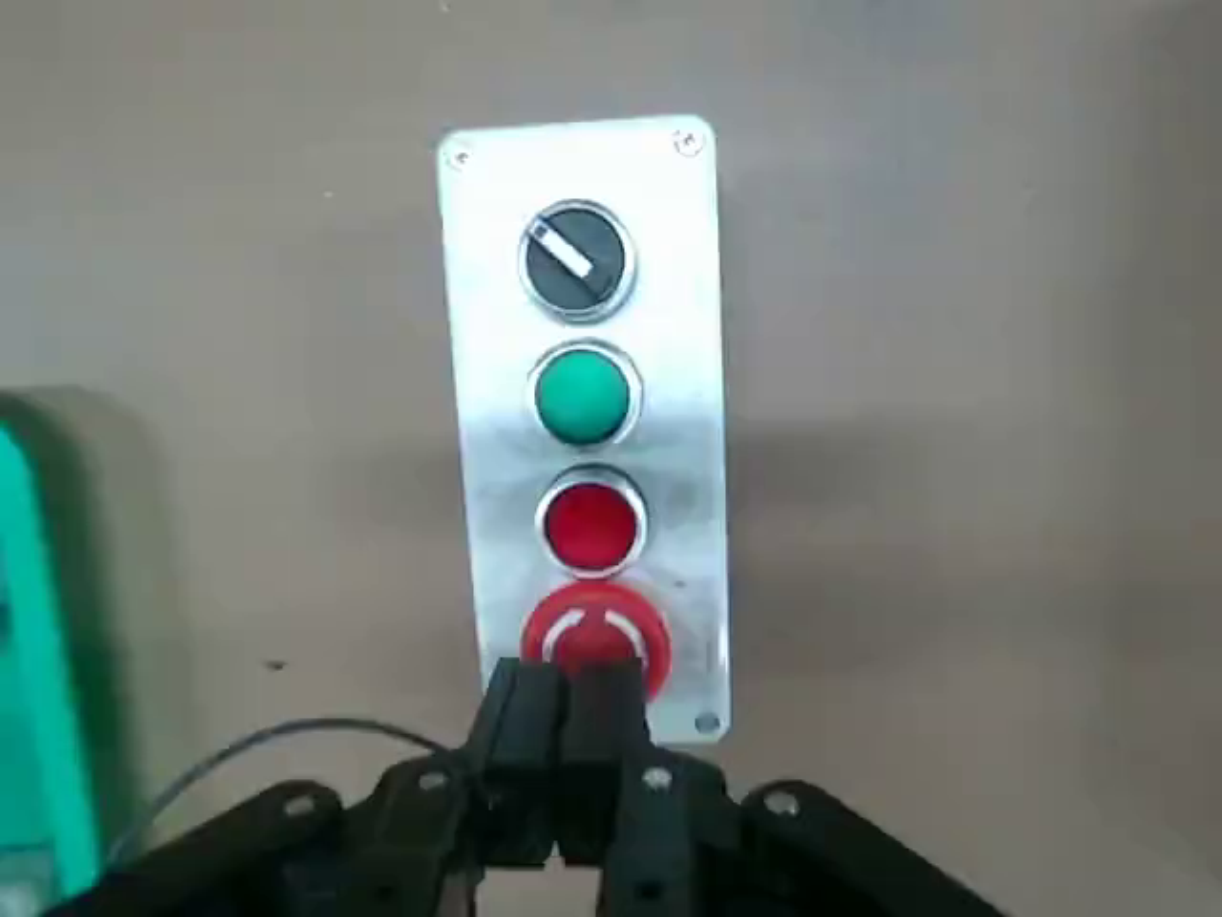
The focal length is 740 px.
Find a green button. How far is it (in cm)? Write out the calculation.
Location: (583, 396)
Edges: (582, 350), (582, 446)
Size in the image = 446 - 350 = 96 px
Physical size: about 2.4 cm
Depth = focal length * physical size / size in the image = 740 * 2.4 / 96 = 18.5 cm
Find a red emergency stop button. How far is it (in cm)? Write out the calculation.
Location: (592, 621)
Edges: (536, 609), (671, 652)
Size in the image = sqrt((671 - 536)^2 + (652 - 609)^2) = 142 px
Physical size: about 3.6 cm
Depth = focal length * physical size / size in the image = 740 * 3.6 / 142 = 18.8 cm
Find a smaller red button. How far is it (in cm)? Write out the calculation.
Location: (592, 526)
Edges: (545, 528), (638, 528)
Size in the image = 638 - 545 = 93 px
Physical size: about 2.4 cm
Depth = focal length * physical size / size in the image = 740 * 2.4 / 93 = 19.1 cm
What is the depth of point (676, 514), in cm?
19.7
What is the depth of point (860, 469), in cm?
26.0
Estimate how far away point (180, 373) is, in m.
0.271
